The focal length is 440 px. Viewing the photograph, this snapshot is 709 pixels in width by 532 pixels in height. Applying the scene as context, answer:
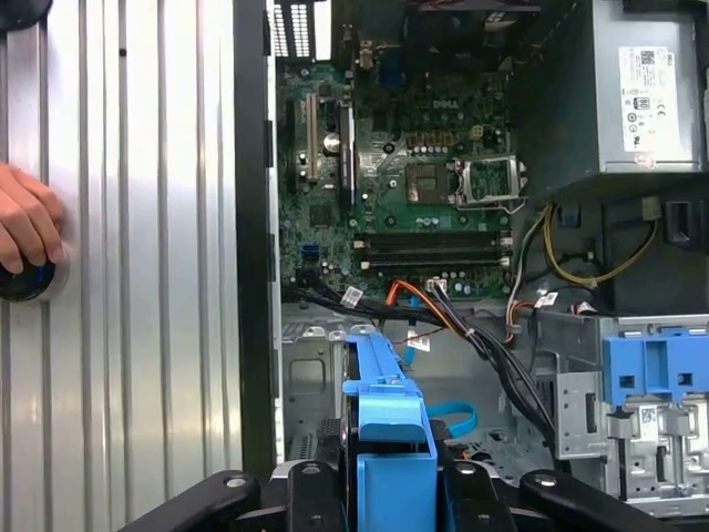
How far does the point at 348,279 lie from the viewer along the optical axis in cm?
44.3

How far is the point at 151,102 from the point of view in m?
0.46

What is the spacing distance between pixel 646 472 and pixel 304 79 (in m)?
0.45

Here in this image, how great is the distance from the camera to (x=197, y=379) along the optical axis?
1.481 ft

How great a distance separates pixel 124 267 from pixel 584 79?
1.481 feet

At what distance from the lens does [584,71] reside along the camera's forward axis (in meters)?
0.33

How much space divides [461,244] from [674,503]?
26.3 centimetres

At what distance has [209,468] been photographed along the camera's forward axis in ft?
1.48

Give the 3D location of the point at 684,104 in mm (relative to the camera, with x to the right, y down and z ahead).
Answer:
(245, -123, 321)

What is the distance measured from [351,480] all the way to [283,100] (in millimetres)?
404

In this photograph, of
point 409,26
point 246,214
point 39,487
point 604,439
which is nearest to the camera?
point 246,214

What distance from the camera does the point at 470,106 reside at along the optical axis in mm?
457

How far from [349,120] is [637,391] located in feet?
0.99

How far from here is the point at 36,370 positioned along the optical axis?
441mm

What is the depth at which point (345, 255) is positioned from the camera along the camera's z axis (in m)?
0.45

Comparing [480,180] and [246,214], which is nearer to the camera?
[246,214]

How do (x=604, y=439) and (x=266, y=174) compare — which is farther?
(x=604, y=439)

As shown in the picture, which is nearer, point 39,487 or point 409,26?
point 409,26

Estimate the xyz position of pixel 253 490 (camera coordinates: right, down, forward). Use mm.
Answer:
(-24, 52, 104)

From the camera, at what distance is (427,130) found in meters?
0.45

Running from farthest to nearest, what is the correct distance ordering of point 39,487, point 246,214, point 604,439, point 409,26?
point 39,487 > point 409,26 > point 604,439 > point 246,214

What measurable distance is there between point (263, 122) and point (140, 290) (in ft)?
0.84

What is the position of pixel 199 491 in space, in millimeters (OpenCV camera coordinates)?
(-36, 52, 102)
